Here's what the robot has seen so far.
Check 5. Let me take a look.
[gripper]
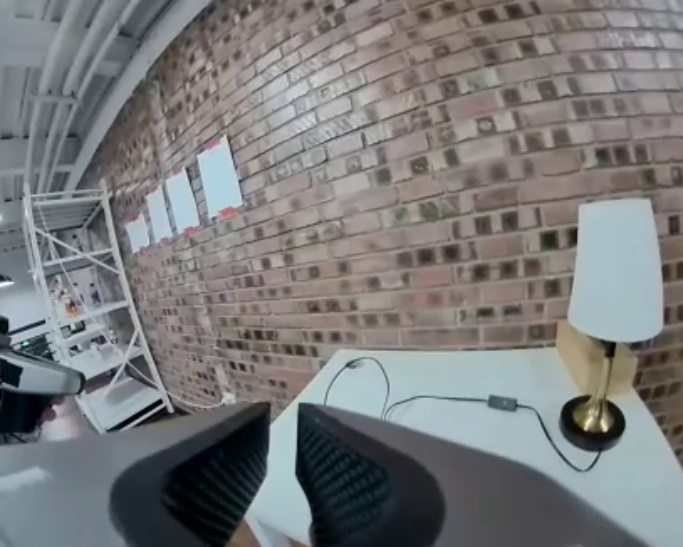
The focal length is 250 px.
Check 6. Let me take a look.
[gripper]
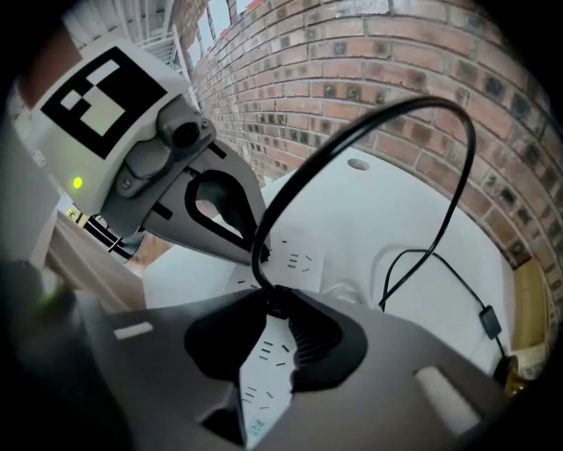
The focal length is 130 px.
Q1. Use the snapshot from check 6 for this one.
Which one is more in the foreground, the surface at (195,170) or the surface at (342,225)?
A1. Of the surface at (195,170) and the surface at (342,225), the one in front from the camera's view is the surface at (195,170).

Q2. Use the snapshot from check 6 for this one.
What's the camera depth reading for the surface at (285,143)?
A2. From where the picture was taken, the surface at (285,143) is about 56.8cm away.

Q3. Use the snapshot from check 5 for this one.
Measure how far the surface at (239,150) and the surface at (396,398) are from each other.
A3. A straight line from the surface at (239,150) to the surface at (396,398) would be 97.6cm long.

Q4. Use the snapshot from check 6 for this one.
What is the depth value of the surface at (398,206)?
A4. Along the camera's viewing axis, the surface at (398,206) is 19.9cm out.

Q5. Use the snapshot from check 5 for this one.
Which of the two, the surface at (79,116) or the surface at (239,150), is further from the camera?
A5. Of the surface at (79,116) and the surface at (239,150), the one farther from the camera is the surface at (79,116).

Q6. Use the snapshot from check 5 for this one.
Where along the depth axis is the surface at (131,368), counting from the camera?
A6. The surface at (131,368) lies at roughly 182.8cm from the camera.

